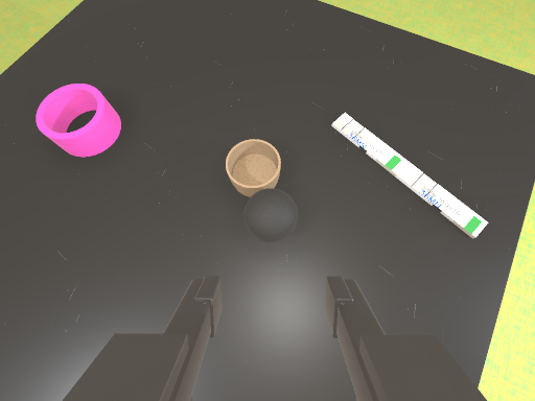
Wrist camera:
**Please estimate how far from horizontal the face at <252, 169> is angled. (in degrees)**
0

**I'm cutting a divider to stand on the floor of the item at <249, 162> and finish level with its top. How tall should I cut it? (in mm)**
31

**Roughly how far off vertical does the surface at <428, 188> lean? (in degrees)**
90

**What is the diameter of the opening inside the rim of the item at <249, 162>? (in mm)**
66

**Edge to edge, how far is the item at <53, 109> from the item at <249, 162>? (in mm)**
187

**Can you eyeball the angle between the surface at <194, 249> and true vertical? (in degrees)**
90

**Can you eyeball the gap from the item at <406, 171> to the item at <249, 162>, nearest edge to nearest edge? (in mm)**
107

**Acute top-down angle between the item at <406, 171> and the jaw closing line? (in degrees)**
46

